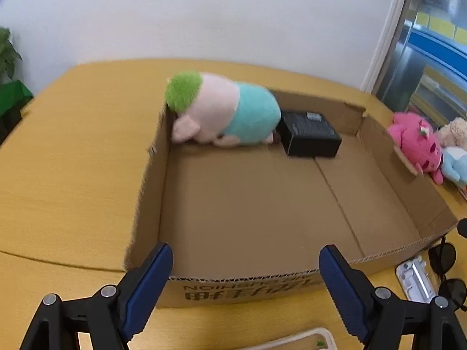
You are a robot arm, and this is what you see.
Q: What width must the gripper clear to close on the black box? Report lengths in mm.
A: approx. 115 mm
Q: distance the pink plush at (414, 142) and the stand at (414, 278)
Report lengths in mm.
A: approx. 381 mm
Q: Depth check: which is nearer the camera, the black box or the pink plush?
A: the black box
